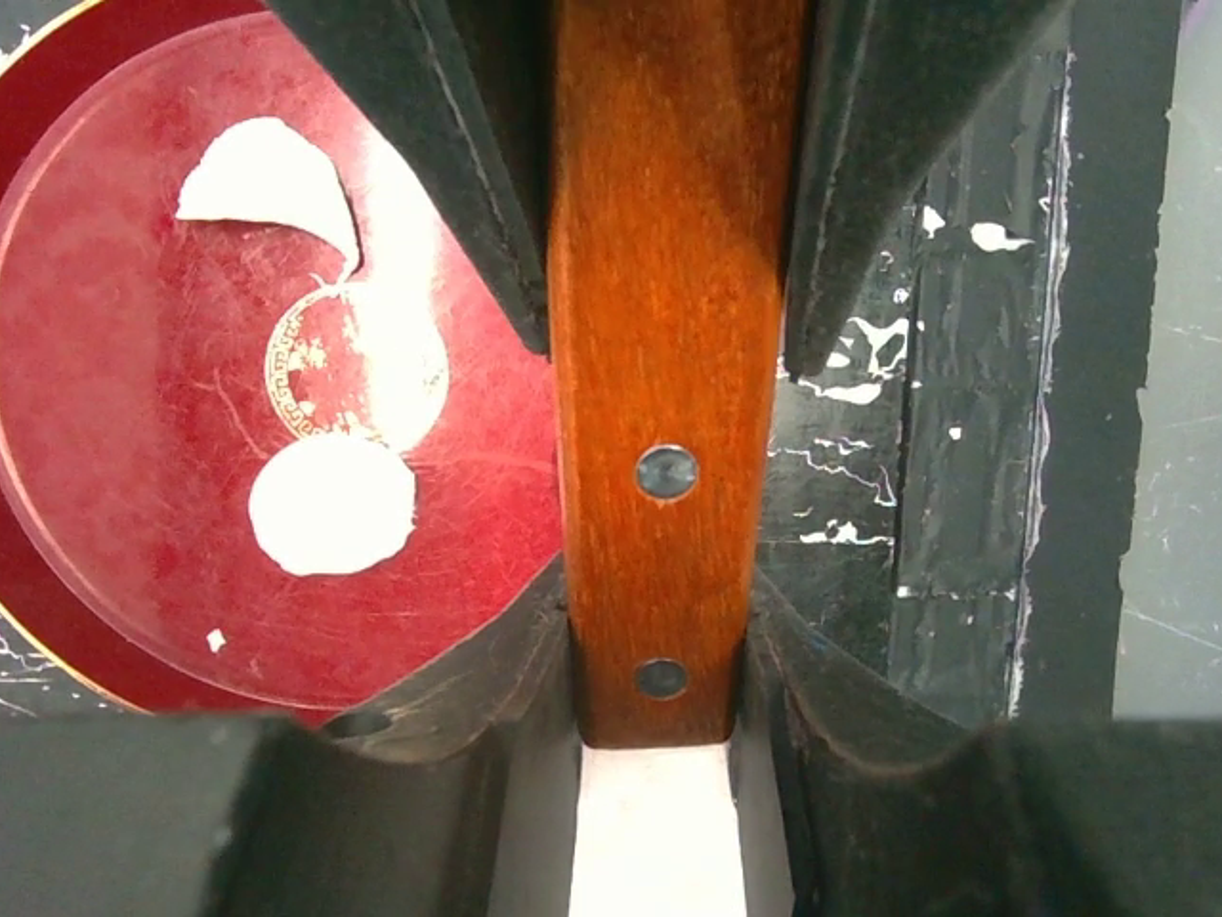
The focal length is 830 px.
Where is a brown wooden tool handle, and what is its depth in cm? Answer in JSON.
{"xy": [676, 67], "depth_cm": 7.2}
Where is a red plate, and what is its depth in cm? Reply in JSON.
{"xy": [98, 411], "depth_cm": 31.6}
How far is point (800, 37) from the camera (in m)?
0.072
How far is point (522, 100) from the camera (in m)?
0.071
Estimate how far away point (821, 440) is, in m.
0.370
